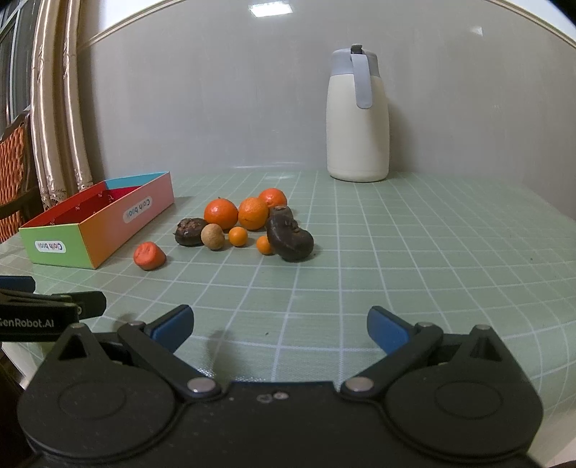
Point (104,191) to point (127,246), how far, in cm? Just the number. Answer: 23.6
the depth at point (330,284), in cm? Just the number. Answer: 21.1
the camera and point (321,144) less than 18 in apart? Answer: No.
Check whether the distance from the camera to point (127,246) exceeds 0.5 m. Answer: No.
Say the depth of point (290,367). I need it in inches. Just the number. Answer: 5.4
